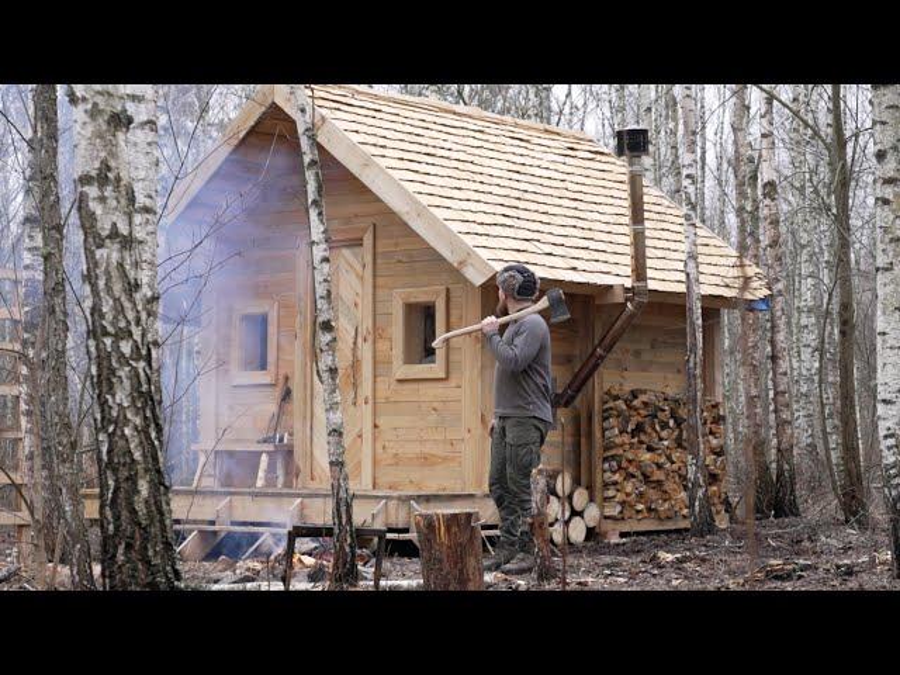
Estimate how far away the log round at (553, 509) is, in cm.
1253.9
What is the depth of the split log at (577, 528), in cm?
1293.4
